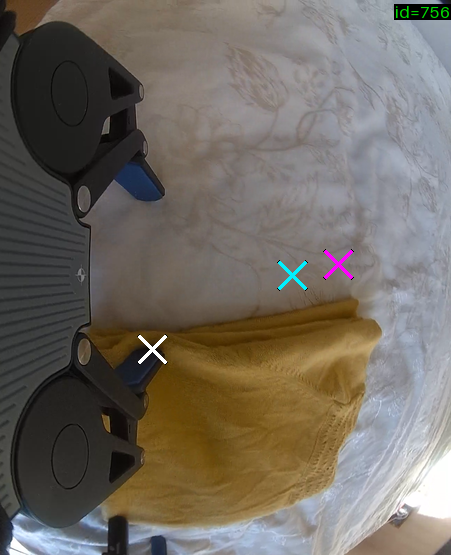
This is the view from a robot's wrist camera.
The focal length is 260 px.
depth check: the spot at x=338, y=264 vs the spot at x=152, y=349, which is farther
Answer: spot at x=338, y=264
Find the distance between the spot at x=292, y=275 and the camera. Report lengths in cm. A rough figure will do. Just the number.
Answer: 16
